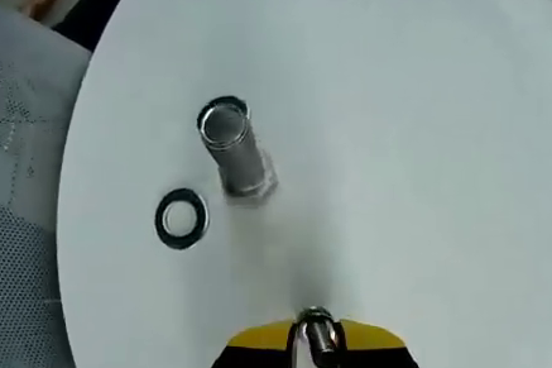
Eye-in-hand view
narrower than 7.4 millimetres, the thicker upright silver bolt at pixel 228,146?
Options: No | Yes
=> No
Checking: how far is the white table at pixel 451,154 from my camera right now?
Options: 82 millimetres | 165 millimetres
=> 165 millimetres
Can you tell how far the larger flat dark-ringed washer at pixel 183,216 is from the camera?
Options: 227 millimetres | 148 millimetres | 96 millimetres | 349 millimetres
=> 148 millimetres
